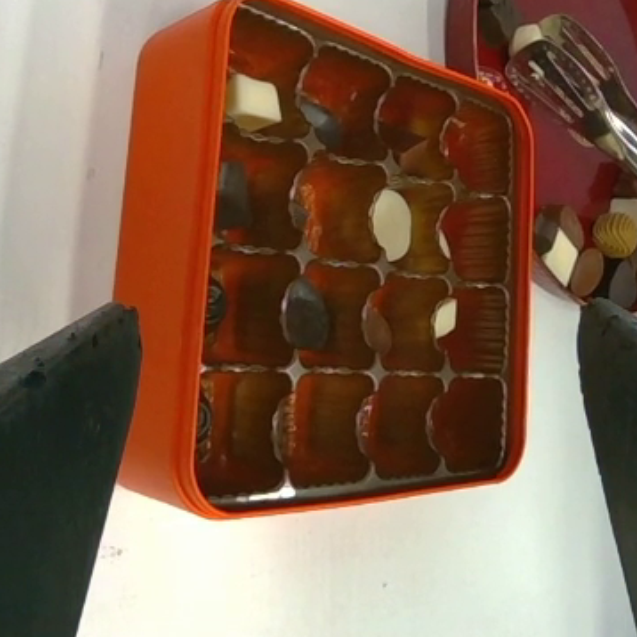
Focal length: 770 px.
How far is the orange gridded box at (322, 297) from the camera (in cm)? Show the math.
Physical span ≈ 18.4 cm
Opposite edges: (317, 506), (329, 19)
Span in the image = √((329 − 317)² + (506 − 19)²) = 487 px
Depth = focal length × physical span / span in the image = 770 × 18.4 / 487 = 29.1 cm
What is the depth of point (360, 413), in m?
0.312
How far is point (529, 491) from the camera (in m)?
0.456
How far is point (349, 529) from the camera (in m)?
0.357
